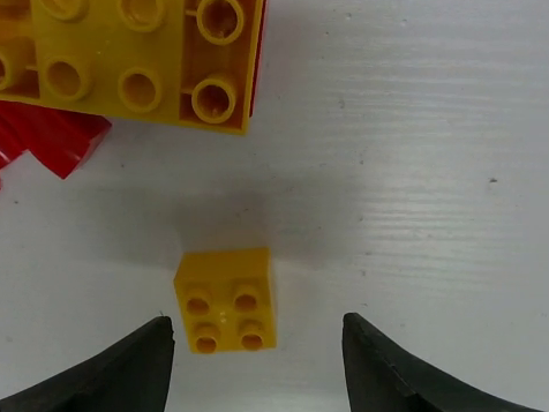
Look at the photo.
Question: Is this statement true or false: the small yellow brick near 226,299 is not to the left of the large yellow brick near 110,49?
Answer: true

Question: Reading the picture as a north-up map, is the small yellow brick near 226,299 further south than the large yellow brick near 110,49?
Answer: yes

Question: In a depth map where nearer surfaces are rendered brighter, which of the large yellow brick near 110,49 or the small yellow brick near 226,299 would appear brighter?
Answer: the large yellow brick

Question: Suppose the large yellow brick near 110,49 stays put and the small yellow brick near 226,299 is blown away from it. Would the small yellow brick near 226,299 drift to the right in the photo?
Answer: yes

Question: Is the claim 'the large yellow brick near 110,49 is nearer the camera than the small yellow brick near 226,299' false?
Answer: no

